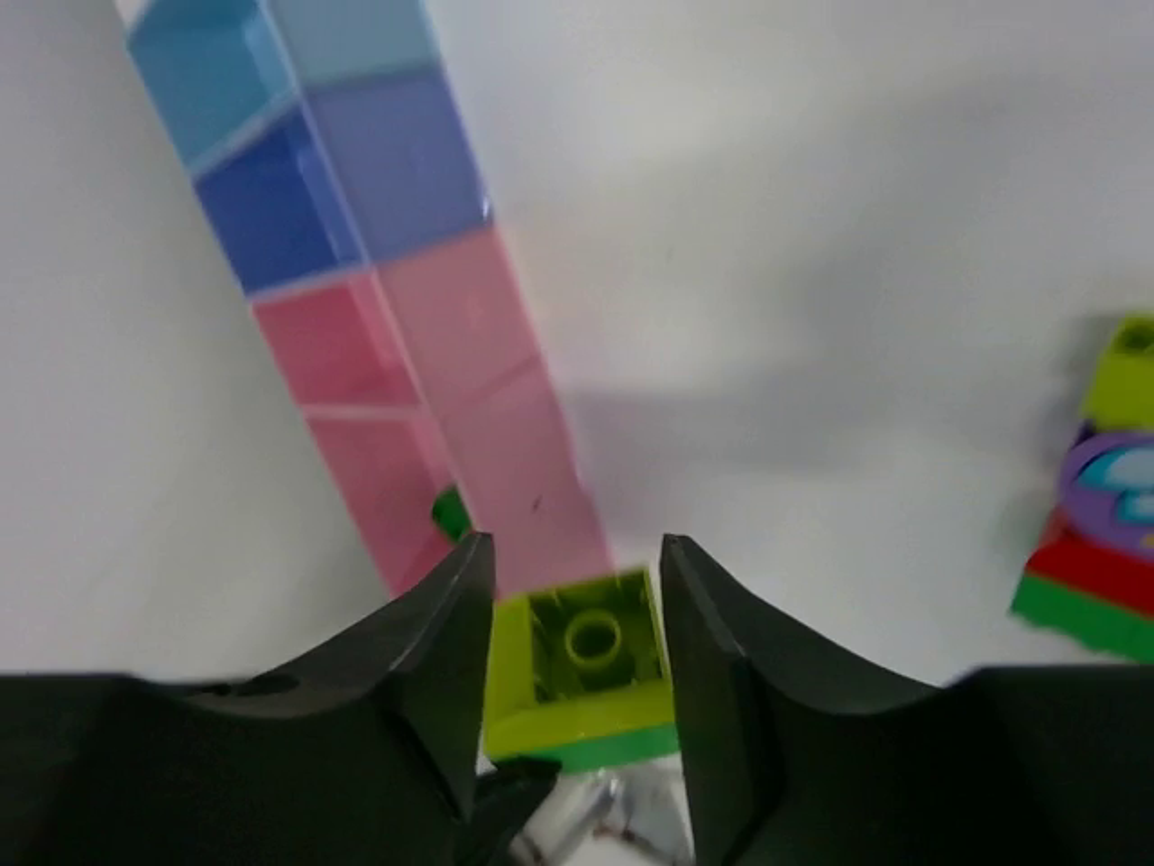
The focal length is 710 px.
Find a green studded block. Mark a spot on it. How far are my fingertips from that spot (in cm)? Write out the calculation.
Where the fingertips would meet: pixel (576, 545), depth ≈ 14.9 cm
Green studded block: pixel (579, 690), depth ≈ 16.0 cm
Forward = object depth − fingertip depth = 16.0 − 14.9 = 1.1 cm
Right of the fingertips ≈ 0.0 cm
Down from the fingertips ≈ 3.4 cm
Total distance = √(forward² + right² + down²) = √(1.1² + 0.0² + 3.4²) = 3.6 cm
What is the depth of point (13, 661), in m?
0.59
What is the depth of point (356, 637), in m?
0.09
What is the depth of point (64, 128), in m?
0.58
